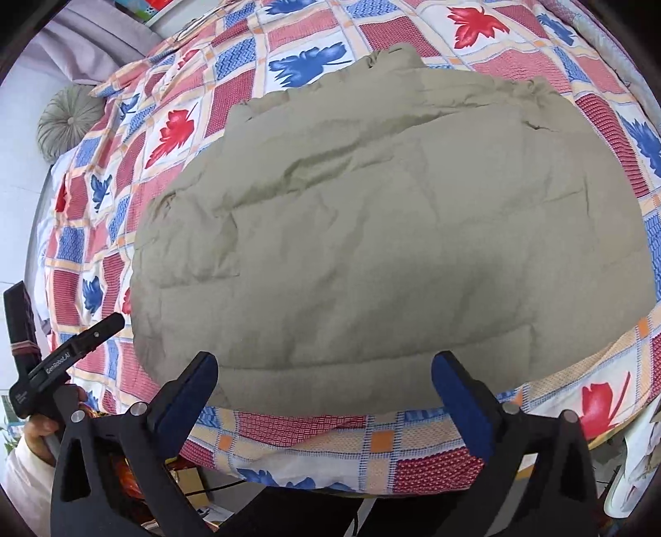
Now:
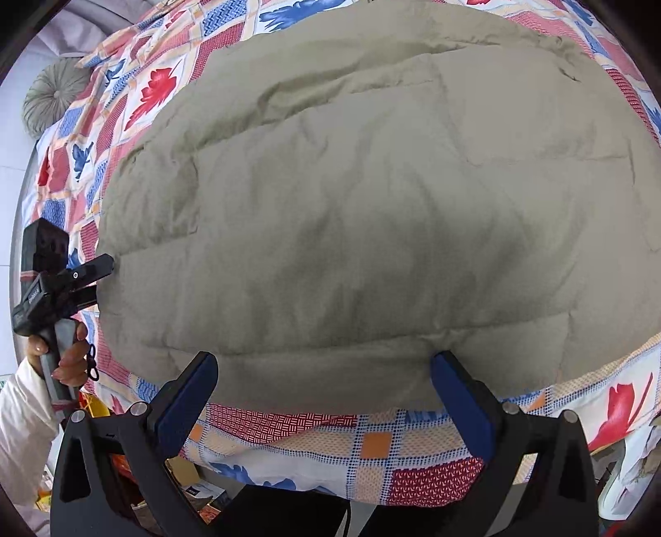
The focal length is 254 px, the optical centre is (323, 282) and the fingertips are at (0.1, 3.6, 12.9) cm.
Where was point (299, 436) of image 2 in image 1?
[318, 438]
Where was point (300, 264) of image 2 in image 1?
[316, 304]
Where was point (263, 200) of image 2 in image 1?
[293, 256]
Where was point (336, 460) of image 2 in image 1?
[349, 456]
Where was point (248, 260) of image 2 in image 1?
[279, 299]
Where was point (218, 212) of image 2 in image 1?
[256, 262]
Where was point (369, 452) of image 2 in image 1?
[377, 447]
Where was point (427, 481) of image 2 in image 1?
[425, 469]
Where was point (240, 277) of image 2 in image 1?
[272, 312]
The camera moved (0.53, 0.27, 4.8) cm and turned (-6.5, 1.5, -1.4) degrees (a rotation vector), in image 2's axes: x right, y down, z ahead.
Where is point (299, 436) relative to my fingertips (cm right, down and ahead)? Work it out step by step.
Same point in image 1: (318, 438)
Lens distortion: too large to triangulate
Depth: about 16.1 cm
Right of the camera: about -1.8 cm
Down from the camera: about 11.4 cm
Offset = (right, down, depth) - fingertips = (-1.8, 11.4, 16.1) - (0.1, 3.6, 12.9) = (-1.9, 7.8, 3.2) cm
Would the fingertips close on that exact spot? no
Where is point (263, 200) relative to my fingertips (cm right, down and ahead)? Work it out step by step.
Same point in image 1: (293, 256)
Lens distortion: too large to triangulate
Depth: about 11.4 cm
Right of the camera: about -2.9 cm
Down from the camera: about -3.9 cm
Offset = (right, down, depth) - fingertips = (-2.9, -3.9, 11.4) - (0.1, 3.6, 12.9) = (-3.0, -7.5, -1.5) cm
Would the fingertips close on that exact spot? no
